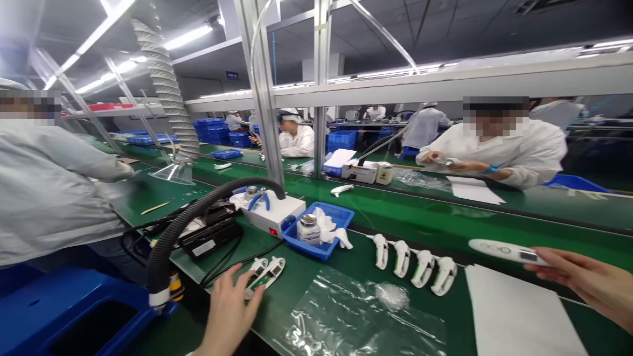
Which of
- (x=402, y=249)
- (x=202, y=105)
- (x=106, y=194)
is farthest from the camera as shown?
(x=106, y=194)

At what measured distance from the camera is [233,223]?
0.472m

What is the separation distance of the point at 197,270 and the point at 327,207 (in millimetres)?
422

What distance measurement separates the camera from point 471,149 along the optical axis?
92.1 cm

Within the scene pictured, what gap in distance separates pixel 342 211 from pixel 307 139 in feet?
2.985

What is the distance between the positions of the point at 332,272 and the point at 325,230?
14.4 cm

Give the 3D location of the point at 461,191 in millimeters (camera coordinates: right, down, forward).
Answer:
(623, 82, 813)

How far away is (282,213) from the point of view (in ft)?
1.531

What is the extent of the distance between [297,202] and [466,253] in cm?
43.9

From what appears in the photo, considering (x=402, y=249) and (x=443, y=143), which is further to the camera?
(x=443, y=143)

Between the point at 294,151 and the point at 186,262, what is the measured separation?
106.8cm

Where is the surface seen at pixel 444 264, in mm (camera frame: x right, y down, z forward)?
(285, 258, 410)

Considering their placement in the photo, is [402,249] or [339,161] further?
[339,161]

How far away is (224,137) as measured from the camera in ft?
16.795

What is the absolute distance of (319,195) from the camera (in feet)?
3.295

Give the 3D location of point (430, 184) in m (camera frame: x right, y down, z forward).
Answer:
(0.538, 0.046, 0.875)

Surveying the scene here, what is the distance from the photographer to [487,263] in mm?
424

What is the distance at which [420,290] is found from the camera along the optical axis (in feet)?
1.210

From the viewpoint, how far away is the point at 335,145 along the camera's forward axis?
344.8cm

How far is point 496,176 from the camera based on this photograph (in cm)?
82.5

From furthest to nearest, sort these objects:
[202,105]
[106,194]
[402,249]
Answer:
[106,194], [202,105], [402,249]

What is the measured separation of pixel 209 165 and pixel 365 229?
3.843ft

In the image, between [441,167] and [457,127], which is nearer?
[457,127]
